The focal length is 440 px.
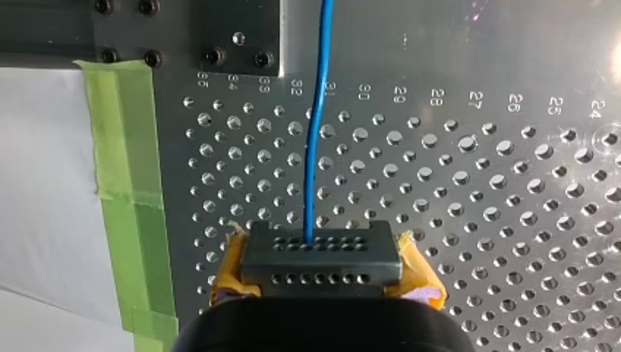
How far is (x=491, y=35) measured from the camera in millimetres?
226

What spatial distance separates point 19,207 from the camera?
0.348 m

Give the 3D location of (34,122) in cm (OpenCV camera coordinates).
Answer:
(-19.7, -4.7, 31.4)

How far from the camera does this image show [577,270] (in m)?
0.260

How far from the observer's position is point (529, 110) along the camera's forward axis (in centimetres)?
23.5

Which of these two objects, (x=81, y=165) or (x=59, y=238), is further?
(x=59, y=238)

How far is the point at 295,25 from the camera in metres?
0.247

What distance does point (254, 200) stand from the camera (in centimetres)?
29.4

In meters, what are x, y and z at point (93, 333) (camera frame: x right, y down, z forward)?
(-0.188, 0.124, 0.380)

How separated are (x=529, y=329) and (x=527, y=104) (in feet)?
0.468

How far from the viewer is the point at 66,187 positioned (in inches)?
12.90

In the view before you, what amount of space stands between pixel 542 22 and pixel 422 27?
0.058 meters

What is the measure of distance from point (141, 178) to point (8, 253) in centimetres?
16.3

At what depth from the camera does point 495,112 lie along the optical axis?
0.783ft

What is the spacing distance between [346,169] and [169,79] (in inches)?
4.87

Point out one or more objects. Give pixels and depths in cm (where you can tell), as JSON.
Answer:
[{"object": "blue cable", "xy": [314, 125]}, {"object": "holed desk", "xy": [476, 184], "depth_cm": 25.5}]

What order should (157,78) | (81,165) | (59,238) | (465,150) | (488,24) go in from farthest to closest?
1. (59,238)
2. (81,165)
3. (157,78)
4. (465,150)
5. (488,24)

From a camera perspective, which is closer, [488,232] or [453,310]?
[488,232]
